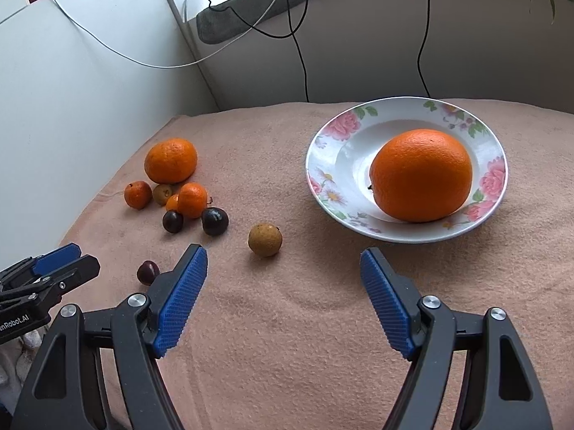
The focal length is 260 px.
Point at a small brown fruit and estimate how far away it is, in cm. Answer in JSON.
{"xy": [264, 238], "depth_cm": 18.8}
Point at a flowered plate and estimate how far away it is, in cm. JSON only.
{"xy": [343, 150], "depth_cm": 23.8}
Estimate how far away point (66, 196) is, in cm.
30.9
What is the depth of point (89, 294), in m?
0.21
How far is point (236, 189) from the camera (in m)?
0.27
